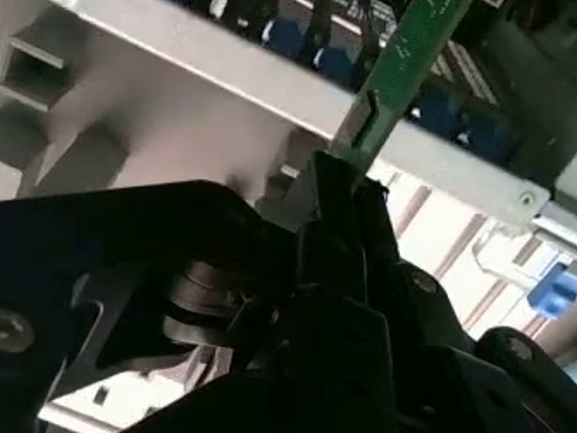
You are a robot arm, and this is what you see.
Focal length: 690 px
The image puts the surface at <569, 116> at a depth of 230 mm.
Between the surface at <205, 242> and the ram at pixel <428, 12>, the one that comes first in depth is the surface at <205, 242>.
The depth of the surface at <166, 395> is 505 mm.
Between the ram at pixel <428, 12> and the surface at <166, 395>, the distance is 408 mm.
